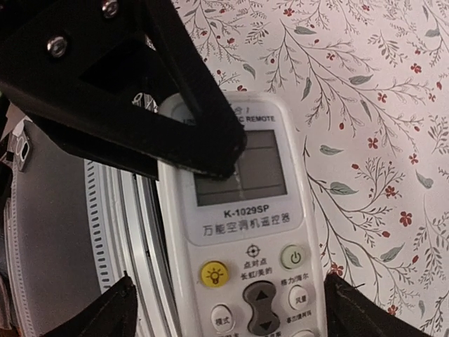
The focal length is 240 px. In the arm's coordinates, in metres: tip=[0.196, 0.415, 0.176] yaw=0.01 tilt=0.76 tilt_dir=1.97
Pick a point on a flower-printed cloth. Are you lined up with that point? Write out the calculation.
Flower-printed cloth: pixel (358, 67)
Where the gripper would land, going straight down: (228, 289)
Error right in the image ~ 0.124 m
Error up in the image ~ 0.214 m
Image right, in the arm's axes = (cos(yaw), sin(yaw)) = (cos(0.01), sin(0.01)) = (1.000, 0.010)
Image up, in the arm's axes = (-sin(yaw), cos(yaw)) = (-0.010, 1.000)
Move = error right * image right + error up * image up = 0.124 * (1.000, 0.010) + 0.214 * (-0.010, 1.000) = (0.122, 0.215) m
New position = tip + move = (0.196, 0.415) + (0.122, 0.215) = (0.318, 0.630) m
Length of the move = sqrt(0.122**2 + 0.215**2) = 0.247 m
Lined up (within 0.02 m)? 0.247 >= 0.02, so no
